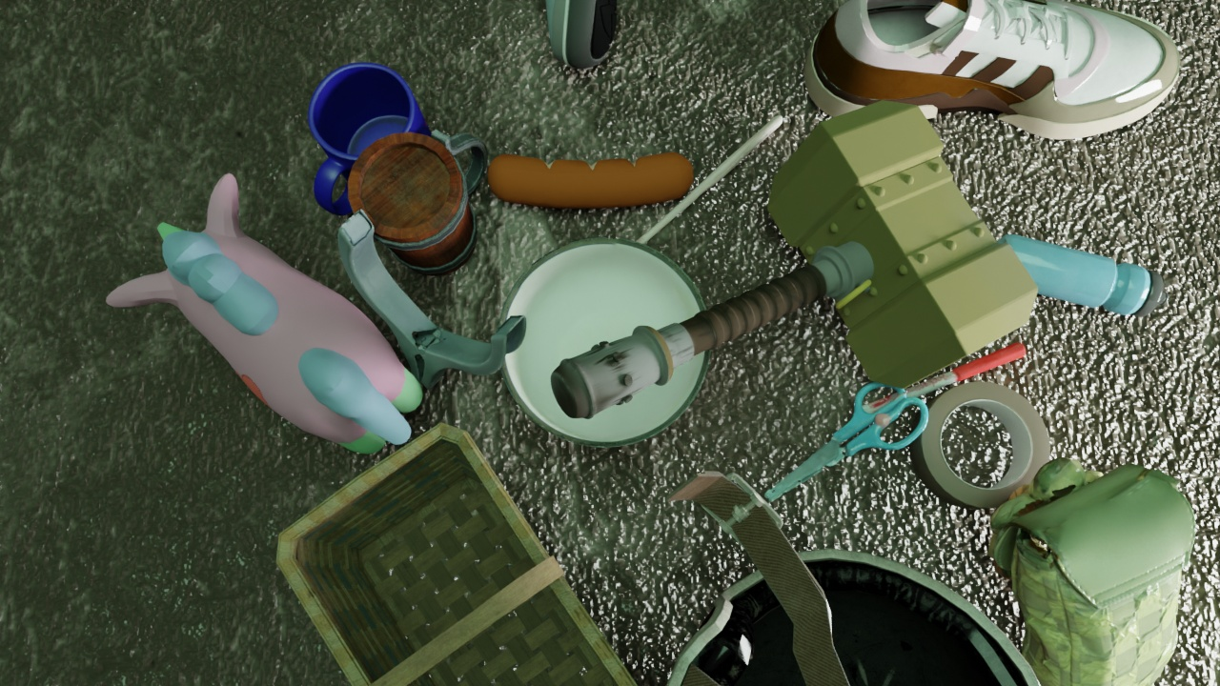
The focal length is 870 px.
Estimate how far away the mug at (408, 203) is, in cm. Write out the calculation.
Endpoints: (416, 133), (417, 271)
True span ≈ 10.5 cm
Span in the image = √((417 − 416)² + (271 − 133)²) = 138 px
Distance = focal length × true span / span in the image = 870 × 10.5 / 138 = 66.2 cm
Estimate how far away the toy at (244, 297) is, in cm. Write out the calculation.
Endpoints: (158, 225), (409, 412)
True span ≈ 21.9 cm
Span in the image = √((409 − 158)² + (412 − 225)²) = 313 px
Distance = focal length × true span / span in the image = 870 × 21.9 / 313 = 60.9 cm
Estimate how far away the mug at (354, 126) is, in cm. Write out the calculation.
Endpoints: (313, 191), (412, 92)
True span ≈ 11.0 cm
Span in the image = √((412 − 313)² + (191 − 92)²) = 140 px
Distance = focal length × true span / span in the image = 870 × 11.0 / 140 = 68.4 cm
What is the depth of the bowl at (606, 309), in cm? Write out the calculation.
Endpoints: (605, 238), (605, 447)
True span ≈ 15.6 cm
Span in the image = 447 − 238 = 209 px
Distance = focal length × true span / span in the image = 870 × 15.6 / 209 = 64.9 cm
